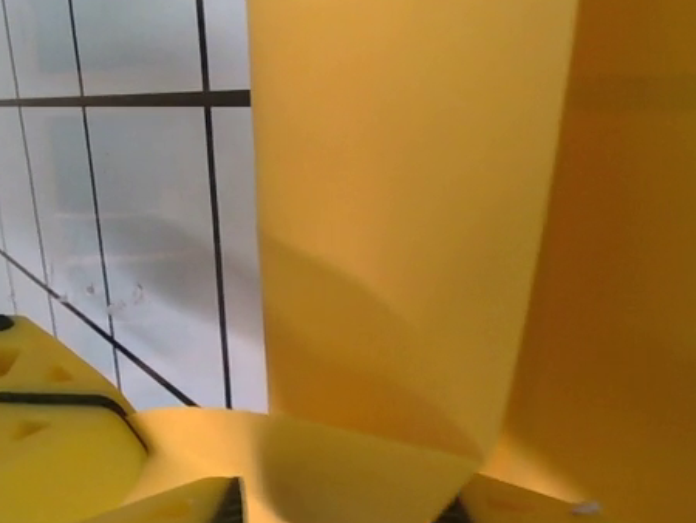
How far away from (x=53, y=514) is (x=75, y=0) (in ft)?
0.620

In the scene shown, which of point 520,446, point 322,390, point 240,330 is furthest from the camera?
point 240,330

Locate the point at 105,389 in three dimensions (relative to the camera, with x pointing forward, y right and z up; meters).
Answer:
(0.112, -0.045, -0.024)

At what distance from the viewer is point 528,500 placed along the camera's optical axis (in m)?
0.078

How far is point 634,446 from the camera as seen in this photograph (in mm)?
87

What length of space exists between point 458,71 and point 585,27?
0.066 feet

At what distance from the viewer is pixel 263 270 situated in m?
0.152

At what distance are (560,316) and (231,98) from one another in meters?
0.098

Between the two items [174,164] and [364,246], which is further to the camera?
[174,164]

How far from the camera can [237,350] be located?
6.83 inches

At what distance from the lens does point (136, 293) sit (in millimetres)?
228

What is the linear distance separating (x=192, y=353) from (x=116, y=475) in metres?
0.090

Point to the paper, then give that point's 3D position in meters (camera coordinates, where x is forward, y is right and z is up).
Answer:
(418, 181), at (0.105, 0.012, 0.014)

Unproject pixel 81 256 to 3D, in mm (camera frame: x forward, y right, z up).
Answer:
(273, -122, 2)

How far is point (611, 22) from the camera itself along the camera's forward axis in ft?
0.260

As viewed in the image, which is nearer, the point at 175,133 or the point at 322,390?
the point at 322,390

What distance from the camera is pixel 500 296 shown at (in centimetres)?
9.7

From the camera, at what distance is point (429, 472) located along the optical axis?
0.093 m
